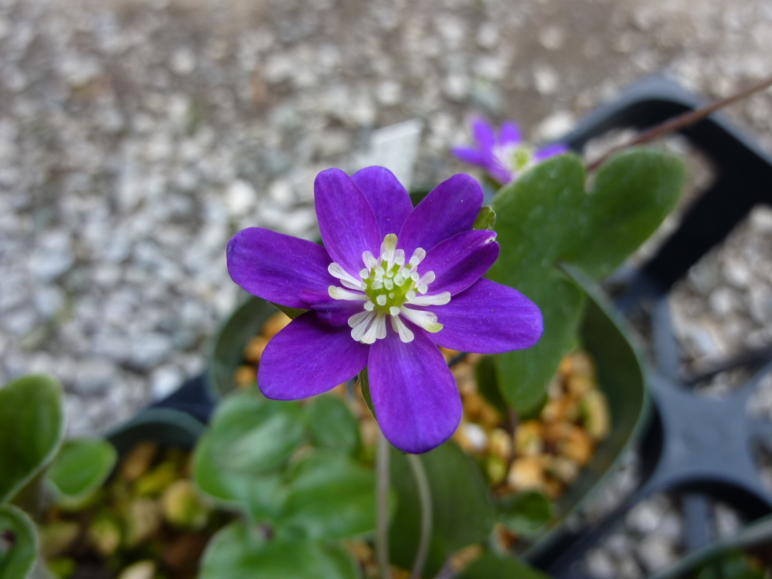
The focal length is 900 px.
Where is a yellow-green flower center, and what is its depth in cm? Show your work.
Position in the image: (389, 293)
Edge pixels: (327, 268), (446, 303)
Apparent span = √((446 - 327)² + (303 - 268)²) = 124 px
Real span ≈ 1.2 cm
Distance = focal length · real span / apparent span = 900 · 1.2 / 124 = 8.7 cm
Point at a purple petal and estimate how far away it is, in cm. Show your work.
Position in the image: (412, 392)
Edge pixels: (393, 332), (431, 449)
Apparent span = √((431 - 393)² + (449 - 332)²) = 123 px
Real span ≈ 1.2 cm
Distance = focal length · real span / apparent span = 900 · 1.2 / 123 = 8.8 cm
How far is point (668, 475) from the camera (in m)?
0.151
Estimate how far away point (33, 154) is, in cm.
23.0
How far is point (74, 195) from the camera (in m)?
0.224
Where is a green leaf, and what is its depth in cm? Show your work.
Position in the image: (575, 240)
Edge pixels: (501, 388), (626, 152)
Apparent span = √((626 - 501)² + (388 - 152)²) = 267 px
Real span ≈ 3.1 cm
Distance = focal length · real span / apparent span = 900 · 3.1 / 267 = 10.4 cm
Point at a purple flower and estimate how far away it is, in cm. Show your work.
Position in the image: (385, 299)
Edge pixels: (230, 241), (531, 345)
Apparent span = √((531 - 230)² + (345 - 241)²) = 318 px
Real span ≈ 3.1 cm
Distance = focal length · real span / apparent span = 900 · 3.1 / 318 = 8.8 cm
